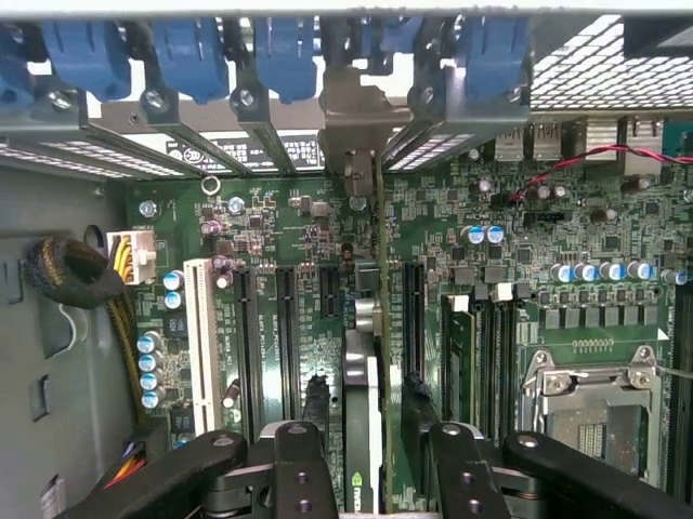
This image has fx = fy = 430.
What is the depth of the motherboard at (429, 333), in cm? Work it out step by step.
True span ≈ 26.9 cm
Endpoints: (141, 357), (673, 314)
Span in pixels = √((673 − 141)² + (357 − 314)²) = 534 px
Distance from the camera = focal length × true span ÷ span in pixels = 430 × 26.9 ÷ 534 = 21.7 cm
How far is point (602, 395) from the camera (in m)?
0.22
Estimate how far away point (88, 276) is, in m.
0.15
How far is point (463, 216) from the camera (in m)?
0.21
